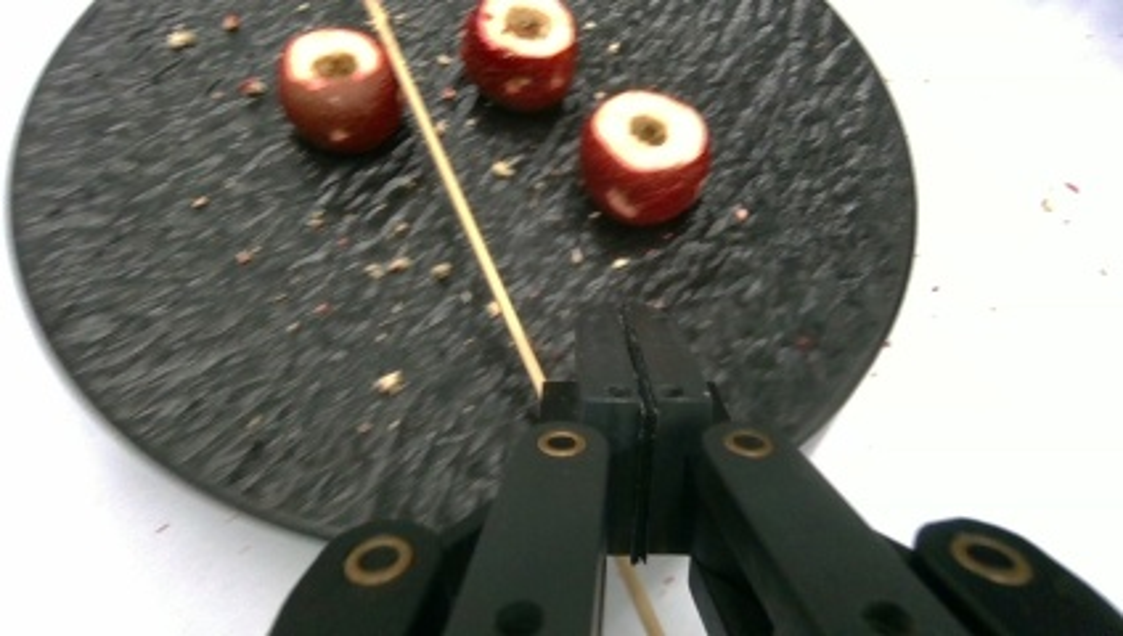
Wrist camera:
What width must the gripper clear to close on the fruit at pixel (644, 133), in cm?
2.9 cm
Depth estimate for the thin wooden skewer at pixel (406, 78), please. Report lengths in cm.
15.4 cm
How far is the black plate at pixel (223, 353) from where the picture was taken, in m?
0.113 m
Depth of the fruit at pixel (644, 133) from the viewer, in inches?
5.4 in
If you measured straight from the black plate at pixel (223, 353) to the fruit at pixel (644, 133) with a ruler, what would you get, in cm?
10.4 cm
